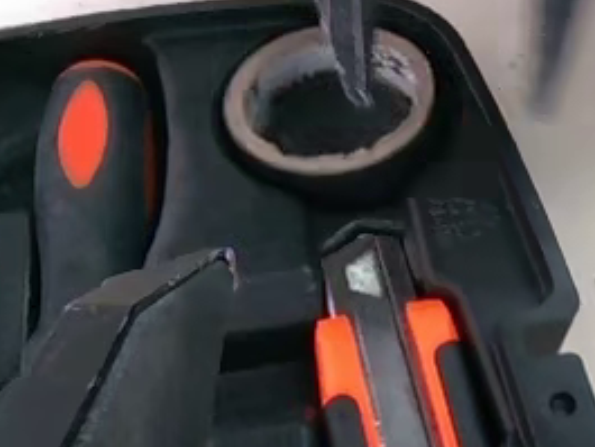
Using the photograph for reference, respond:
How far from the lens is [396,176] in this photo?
0.651ft

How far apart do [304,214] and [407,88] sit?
4.2 centimetres

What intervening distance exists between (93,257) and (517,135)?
4.33 inches

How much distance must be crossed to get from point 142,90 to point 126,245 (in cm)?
4.8

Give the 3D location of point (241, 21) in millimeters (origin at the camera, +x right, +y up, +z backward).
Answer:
(-13, 51, -230)

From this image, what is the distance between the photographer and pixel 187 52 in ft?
0.746

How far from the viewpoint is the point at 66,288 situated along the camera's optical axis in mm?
188

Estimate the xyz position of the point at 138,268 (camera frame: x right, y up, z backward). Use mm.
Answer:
(-32, -9, -194)

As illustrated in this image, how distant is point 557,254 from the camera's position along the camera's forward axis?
0.176 m

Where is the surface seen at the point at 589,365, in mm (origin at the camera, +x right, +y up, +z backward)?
(64, -31, -188)

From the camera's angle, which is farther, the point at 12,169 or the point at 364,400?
the point at 12,169

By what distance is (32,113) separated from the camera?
0.232m

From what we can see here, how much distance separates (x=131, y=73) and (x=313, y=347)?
0.089 m

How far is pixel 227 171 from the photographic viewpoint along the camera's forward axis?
0.205 m

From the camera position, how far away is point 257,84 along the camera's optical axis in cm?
21.9

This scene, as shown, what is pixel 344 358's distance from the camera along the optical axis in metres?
0.174

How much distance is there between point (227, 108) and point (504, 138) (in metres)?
0.064

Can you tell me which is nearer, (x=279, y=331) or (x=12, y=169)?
(x=279, y=331)

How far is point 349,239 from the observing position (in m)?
0.195

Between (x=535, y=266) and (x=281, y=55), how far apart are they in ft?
0.276
